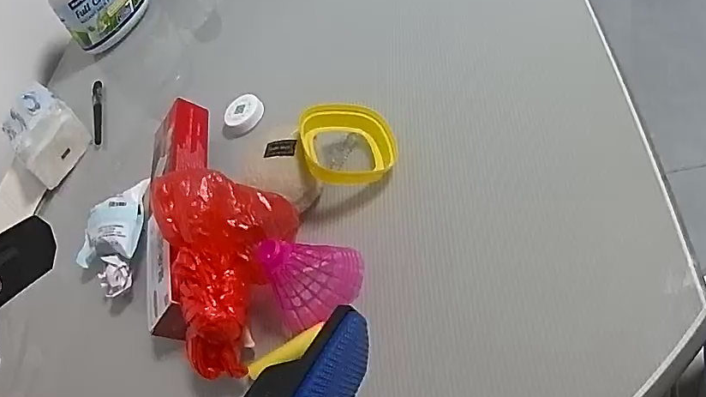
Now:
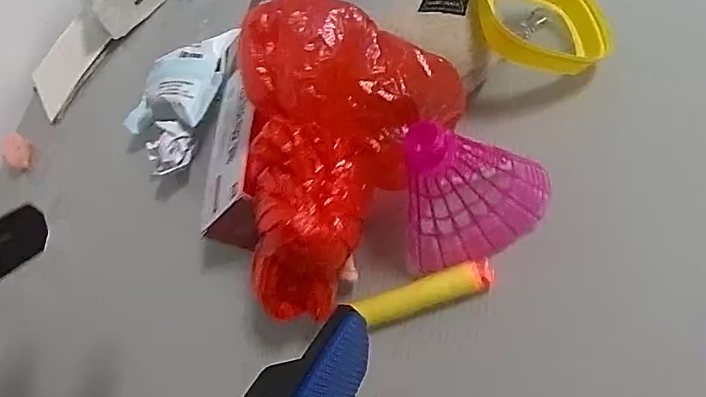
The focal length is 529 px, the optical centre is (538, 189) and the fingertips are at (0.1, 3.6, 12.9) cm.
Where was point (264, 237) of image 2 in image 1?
[189, 326]
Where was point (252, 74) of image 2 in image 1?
[163, 222]
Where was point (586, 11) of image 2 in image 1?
[381, 130]
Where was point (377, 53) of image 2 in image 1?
[234, 201]
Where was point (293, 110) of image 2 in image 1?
[192, 243]
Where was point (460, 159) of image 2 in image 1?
[296, 259]
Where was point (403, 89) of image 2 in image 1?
[253, 221]
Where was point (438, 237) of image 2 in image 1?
[294, 309]
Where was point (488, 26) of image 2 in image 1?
[309, 163]
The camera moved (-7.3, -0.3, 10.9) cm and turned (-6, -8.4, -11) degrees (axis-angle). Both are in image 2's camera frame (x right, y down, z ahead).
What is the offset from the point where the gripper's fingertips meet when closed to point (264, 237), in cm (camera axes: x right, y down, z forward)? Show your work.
Match in image 1: (189, 326)
Lens distortion: too large to triangulate
Depth by eye: about 19.0 cm
Right of the camera: about -10.9 cm
Down from the camera: about 1.9 cm
From the fingertips = (right, down, depth) - fingertips = (-10.9, 1.9, 19.0) - (0.1, 3.6, 12.9) = (-11.0, -1.7, 6.1) cm
Between the fingers? no
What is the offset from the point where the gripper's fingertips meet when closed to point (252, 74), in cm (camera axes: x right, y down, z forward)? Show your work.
Match in image 1: (163, 222)
Lens distortion: too large to triangulate
Depth by eye: about 18.6 cm
Right of the camera: about -11.5 cm
Down from the camera: about -4.6 cm
From the fingertips = (right, down, depth) - fingertips = (-11.5, -4.6, 18.6) - (0.1, 3.6, 12.9) = (-11.6, -8.2, 5.7) cm
Between the fingers? no
